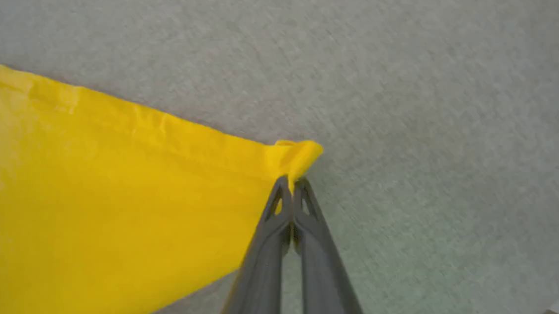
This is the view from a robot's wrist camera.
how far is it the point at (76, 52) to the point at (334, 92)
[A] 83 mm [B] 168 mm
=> B
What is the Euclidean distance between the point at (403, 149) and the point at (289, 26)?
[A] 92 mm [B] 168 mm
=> A
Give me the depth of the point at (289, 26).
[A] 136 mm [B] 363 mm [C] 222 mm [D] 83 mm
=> A
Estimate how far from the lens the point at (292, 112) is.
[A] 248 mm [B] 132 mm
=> B
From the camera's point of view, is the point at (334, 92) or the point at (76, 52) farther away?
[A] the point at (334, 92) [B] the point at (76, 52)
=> B
